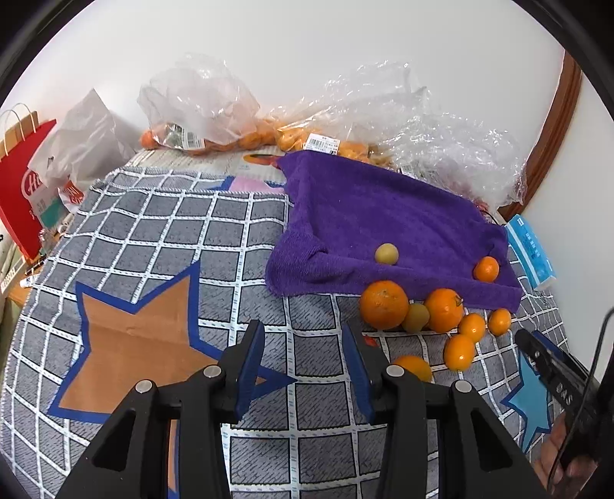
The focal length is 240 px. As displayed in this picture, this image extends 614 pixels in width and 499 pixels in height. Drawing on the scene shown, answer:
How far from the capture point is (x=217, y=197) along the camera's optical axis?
0.252 meters

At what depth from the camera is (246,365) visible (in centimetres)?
8.2

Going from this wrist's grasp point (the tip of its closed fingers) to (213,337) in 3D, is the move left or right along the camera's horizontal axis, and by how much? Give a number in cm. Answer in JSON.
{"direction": "left", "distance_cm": 6.3}

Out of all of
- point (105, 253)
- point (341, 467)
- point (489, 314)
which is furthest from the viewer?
point (489, 314)

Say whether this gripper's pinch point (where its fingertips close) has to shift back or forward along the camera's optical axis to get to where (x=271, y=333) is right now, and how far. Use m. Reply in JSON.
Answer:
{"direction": "forward", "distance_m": 0.034}

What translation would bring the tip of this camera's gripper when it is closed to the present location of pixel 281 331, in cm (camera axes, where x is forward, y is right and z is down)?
(3.6, -1.6, 1.2)

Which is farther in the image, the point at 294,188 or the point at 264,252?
the point at 294,188

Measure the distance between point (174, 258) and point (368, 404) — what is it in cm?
19.1

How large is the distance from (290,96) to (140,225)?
34.3 centimetres

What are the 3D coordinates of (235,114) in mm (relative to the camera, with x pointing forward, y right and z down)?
(256, -90, -202)

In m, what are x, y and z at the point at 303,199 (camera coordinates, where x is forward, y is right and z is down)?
(0.224, 0.000, -0.066)

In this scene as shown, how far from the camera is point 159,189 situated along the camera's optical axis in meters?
0.237

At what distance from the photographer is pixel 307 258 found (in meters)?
0.171

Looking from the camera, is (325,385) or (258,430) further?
(325,385)

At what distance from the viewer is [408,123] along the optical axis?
33.5cm

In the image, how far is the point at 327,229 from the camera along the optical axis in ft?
0.807

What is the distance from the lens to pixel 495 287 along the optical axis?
215 mm

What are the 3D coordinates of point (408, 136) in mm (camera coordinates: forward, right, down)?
(340, 186, -231)

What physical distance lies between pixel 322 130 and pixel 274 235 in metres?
0.243

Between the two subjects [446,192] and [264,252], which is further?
[446,192]

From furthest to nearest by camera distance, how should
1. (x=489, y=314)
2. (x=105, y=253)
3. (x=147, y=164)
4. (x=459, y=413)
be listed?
(x=147, y=164) → (x=489, y=314) → (x=105, y=253) → (x=459, y=413)

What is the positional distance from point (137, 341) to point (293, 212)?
17.7 cm

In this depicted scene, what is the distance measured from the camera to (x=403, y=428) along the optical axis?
0.163 feet

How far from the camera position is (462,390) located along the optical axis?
6.1 cm

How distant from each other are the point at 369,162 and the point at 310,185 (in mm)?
178

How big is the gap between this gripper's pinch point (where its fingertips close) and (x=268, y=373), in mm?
46

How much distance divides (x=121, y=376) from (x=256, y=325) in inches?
4.51
